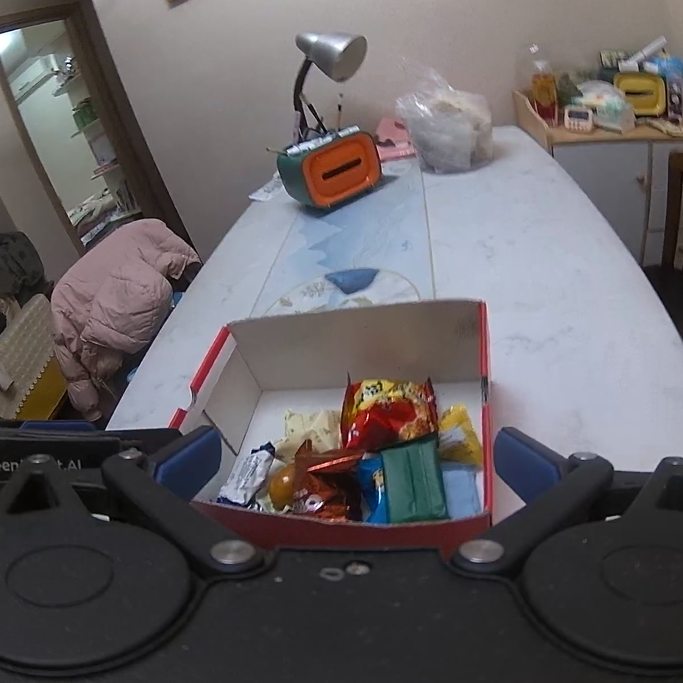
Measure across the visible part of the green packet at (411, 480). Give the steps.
True size ~ 4.6 cm
Endpoints: (384, 484), (442, 476)
Size in the image = sqrt((442 - 384)**2 + (484 - 476)**2) = 59 px
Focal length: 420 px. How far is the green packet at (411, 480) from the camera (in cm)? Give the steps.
Depth = focal length * true size / size in the image = 420 * 4.6 / 59 = 32.7 cm
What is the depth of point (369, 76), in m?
1.120
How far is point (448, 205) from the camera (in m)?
0.785
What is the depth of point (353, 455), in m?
0.323
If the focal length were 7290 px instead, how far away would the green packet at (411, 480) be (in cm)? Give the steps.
Depth = focal length * true size / size in the image = 7290 * 4.6 / 59 = 568.4 cm
